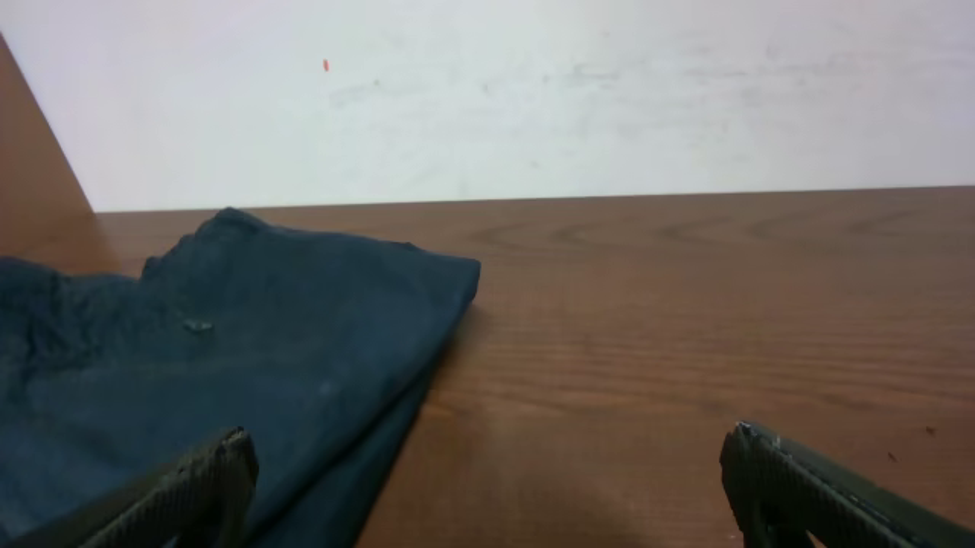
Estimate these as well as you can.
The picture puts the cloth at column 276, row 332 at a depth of 30 centimeters.
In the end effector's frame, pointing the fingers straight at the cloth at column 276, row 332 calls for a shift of 13 centimeters left and 9 centimeters down.
